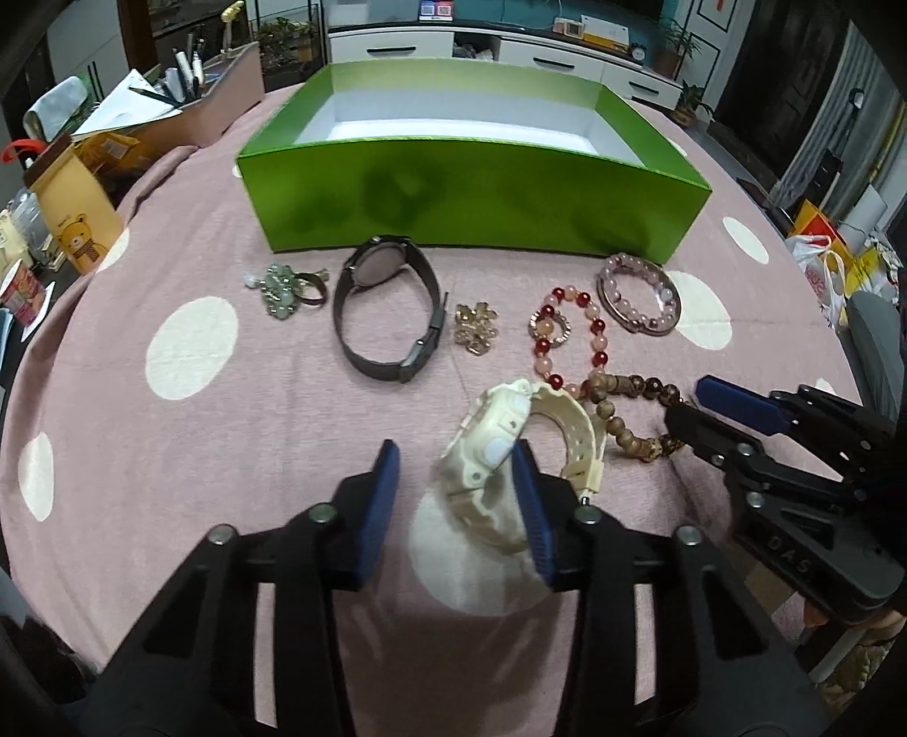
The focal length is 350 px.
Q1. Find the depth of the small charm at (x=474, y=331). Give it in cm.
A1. 16.4 centimetres

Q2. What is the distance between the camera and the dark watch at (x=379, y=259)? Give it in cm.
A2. 17.0 centimetres

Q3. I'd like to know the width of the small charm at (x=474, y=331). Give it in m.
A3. 0.019 metres

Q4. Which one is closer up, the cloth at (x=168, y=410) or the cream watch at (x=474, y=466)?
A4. The cream watch

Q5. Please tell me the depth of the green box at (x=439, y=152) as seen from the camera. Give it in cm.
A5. 14.6 centimetres

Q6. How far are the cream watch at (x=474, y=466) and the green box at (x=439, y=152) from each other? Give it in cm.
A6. 14.0 centimetres

